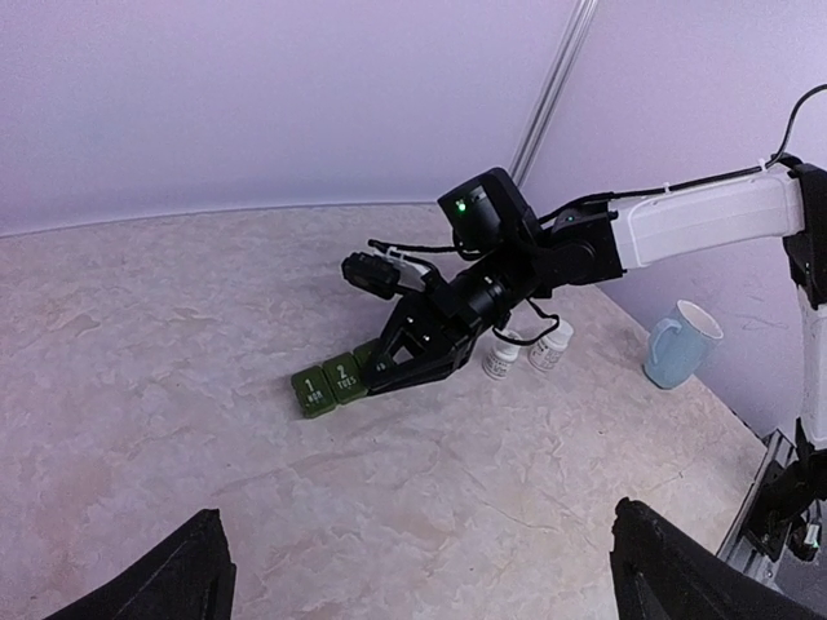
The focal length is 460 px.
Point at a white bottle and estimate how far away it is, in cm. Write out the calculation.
Location: (544, 355)
Opposite edges: (533, 365), (572, 327)
Apparent size = sqrt((572 - 533)^2 + (365 - 327)^2) = 54 px
Physical size: about 6.5 cm
Distance = focal length * physical size / apparent size = 460 * 6.5 / 54 = 55.4 cm
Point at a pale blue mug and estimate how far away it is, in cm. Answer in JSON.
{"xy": [685, 336], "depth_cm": 52.5}
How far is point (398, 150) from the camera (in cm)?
75.4
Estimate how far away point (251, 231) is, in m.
0.578
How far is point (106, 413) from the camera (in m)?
0.308
